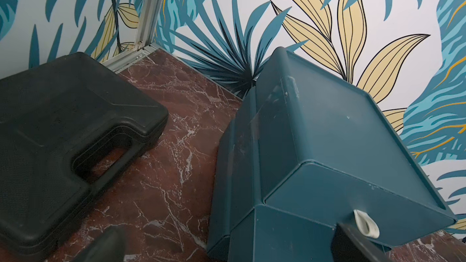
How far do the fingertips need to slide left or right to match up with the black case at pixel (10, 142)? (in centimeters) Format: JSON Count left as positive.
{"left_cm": 23.4}
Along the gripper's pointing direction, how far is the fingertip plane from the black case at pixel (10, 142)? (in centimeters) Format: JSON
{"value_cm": 13.4}
